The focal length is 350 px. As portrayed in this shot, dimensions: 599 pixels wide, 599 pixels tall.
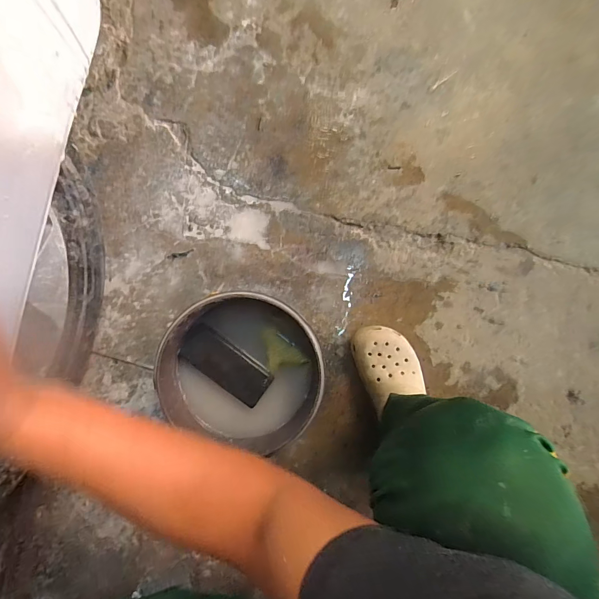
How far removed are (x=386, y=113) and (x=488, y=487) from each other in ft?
2.420

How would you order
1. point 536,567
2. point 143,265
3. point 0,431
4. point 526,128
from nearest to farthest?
1. point 536,567
2. point 0,431
3. point 143,265
4. point 526,128

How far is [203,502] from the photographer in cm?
29.9

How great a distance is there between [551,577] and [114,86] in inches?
37.78

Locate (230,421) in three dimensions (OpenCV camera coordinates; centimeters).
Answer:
(-10.7, 18.9, 55.0)

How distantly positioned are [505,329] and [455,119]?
1.499 ft

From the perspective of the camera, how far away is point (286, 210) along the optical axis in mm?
725

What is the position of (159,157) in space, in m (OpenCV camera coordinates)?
(-0.288, -0.292, 0.725)

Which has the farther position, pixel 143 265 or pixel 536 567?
pixel 143 265

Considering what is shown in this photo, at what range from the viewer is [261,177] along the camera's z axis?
2.399 feet

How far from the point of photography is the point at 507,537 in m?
0.215

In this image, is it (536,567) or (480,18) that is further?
(480,18)

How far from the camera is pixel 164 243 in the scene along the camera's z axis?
2.357 feet

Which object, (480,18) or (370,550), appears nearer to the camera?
(370,550)

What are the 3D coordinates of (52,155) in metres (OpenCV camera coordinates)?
(-0.249, -0.146, 0.356)

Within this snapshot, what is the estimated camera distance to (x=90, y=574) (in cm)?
70.2

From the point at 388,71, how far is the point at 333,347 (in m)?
0.599

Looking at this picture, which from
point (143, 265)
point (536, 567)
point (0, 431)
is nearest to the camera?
point (536, 567)

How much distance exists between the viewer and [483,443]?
0.245 meters

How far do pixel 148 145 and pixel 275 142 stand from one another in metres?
0.261

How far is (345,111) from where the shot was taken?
0.747 m

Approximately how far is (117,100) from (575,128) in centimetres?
99.1

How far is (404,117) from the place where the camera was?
747mm
